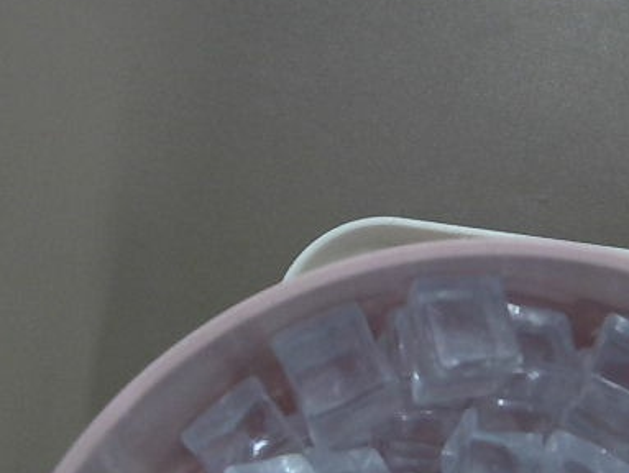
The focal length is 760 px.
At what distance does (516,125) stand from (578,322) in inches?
3.83

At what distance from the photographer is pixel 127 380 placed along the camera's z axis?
25.5 centimetres

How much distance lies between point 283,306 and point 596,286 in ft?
0.21

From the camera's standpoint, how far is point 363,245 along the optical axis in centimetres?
24.5

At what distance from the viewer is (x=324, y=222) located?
25.0 cm

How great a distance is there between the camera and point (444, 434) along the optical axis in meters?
0.18

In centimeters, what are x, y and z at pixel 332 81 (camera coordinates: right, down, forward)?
(0.6, -5.2, 25.3)

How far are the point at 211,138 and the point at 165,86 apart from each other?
0.079 ft

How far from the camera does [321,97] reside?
0.25 metres

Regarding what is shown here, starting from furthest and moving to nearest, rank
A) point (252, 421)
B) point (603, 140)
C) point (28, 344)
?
point (28, 344), point (603, 140), point (252, 421)

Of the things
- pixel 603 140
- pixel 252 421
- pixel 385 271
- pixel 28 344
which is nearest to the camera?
pixel 385 271

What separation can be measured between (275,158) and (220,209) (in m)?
0.03

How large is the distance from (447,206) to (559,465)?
0.322 ft

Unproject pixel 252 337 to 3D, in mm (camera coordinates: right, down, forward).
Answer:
(-13, 22, 164)

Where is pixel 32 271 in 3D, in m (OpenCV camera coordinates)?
(-0.093, 0.012, 0.262)

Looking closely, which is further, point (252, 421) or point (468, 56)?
point (468, 56)

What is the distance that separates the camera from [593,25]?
0.799 ft

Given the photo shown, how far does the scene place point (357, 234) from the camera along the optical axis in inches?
9.67

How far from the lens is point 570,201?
239mm

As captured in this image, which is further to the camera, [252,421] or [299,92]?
[299,92]

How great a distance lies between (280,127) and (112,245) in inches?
2.67

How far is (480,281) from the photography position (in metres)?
0.16
